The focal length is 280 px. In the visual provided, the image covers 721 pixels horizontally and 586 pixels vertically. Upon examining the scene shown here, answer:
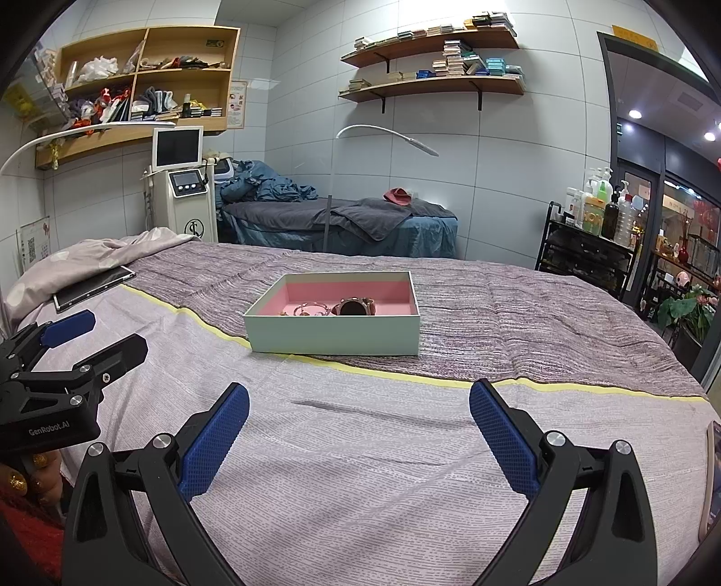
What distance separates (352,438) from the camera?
0.192 meters

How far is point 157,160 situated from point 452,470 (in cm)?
187.1

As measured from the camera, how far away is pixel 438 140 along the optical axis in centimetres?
136.1

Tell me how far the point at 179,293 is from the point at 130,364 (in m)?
0.369

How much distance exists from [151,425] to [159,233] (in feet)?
3.075

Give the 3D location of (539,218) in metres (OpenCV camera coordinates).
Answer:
(0.902, -0.430, 1.131)

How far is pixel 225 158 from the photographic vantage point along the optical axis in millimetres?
2083

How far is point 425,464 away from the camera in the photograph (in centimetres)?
16.4

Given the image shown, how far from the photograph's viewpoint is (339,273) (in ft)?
1.375

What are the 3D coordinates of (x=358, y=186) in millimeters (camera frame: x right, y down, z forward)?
(-10, -843, 1871)

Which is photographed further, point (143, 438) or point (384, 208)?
point (384, 208)

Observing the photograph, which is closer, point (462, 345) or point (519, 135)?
point (462, 345)

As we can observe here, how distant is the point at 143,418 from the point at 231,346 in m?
0.151

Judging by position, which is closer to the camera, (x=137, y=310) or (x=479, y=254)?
(x=137, y=310)

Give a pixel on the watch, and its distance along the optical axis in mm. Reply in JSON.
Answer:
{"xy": [354, 308], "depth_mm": 349}

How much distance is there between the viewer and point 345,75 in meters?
1.601

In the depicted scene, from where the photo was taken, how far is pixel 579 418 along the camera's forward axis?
0.171m

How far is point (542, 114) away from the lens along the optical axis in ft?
2.956

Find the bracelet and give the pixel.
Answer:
[312,309]
